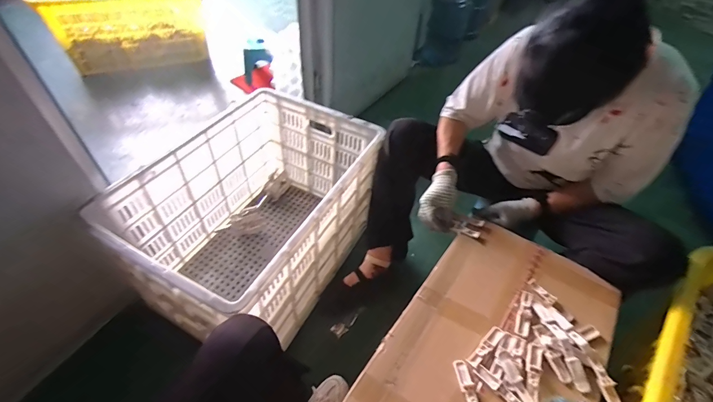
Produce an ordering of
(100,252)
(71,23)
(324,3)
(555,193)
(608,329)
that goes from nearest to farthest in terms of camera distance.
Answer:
(608,329), (100,252), (555,193), (324,3), (71,23)

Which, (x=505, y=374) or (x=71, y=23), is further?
(x=71, y=23)

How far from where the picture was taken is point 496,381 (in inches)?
23.94

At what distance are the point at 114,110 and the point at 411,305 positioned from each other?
6.092 feet

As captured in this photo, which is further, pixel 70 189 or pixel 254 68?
pixel 254 68

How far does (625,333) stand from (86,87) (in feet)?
9.648

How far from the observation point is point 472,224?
850mm

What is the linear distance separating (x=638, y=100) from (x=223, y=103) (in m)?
1.946

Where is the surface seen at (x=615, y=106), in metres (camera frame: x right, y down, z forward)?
(0.541, -0.196, 0.714)

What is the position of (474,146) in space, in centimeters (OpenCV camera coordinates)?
(37.4, -17.2, 108.3)

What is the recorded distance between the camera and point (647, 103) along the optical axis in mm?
685

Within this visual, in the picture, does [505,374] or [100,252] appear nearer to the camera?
[505,374]

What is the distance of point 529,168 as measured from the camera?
0.935 meters

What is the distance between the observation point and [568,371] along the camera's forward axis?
0.622 meters

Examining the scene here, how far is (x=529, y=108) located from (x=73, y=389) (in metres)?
1.416

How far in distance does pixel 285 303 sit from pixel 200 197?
1.563 ft

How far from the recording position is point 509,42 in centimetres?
79.1

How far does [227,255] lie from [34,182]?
0.598 metres

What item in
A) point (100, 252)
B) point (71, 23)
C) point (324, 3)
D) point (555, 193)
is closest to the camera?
point (100, 252)

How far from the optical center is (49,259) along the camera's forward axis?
0.721 metres

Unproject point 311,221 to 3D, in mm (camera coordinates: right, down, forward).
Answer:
(-102, 45, 777)

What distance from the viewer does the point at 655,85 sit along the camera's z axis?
662 mm

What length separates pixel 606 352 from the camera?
0.652 metres
